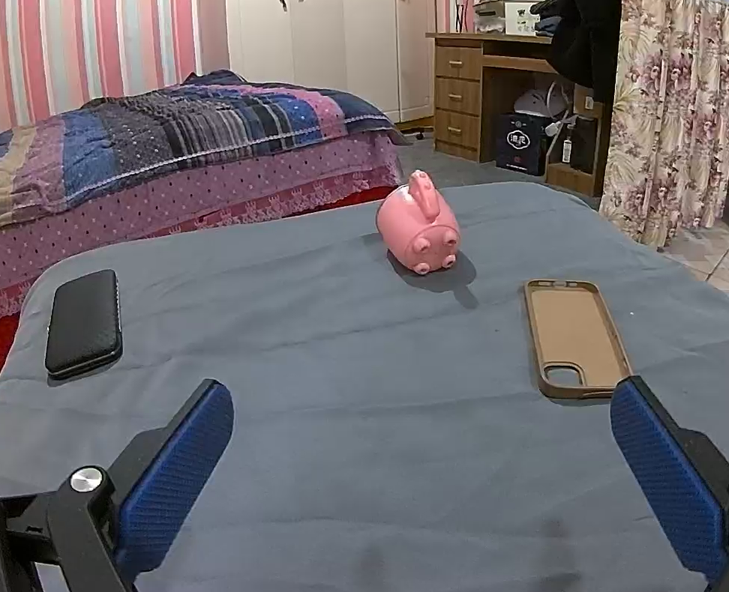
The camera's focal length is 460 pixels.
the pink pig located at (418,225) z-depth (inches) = 17.3
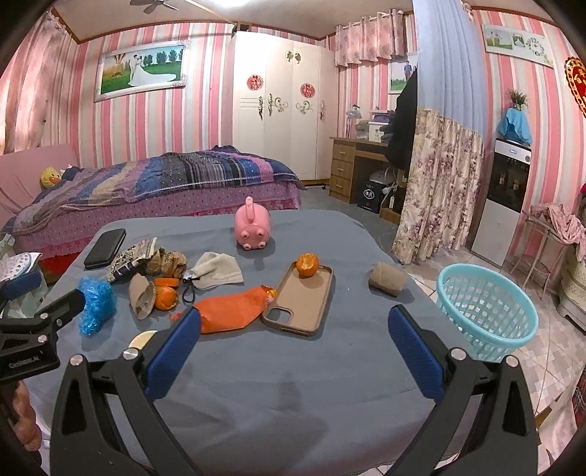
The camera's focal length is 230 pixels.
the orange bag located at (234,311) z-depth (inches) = 10.6
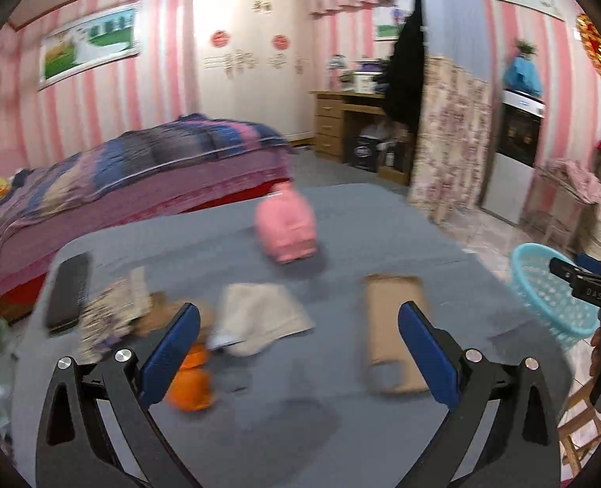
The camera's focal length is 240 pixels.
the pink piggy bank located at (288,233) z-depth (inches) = 11.4
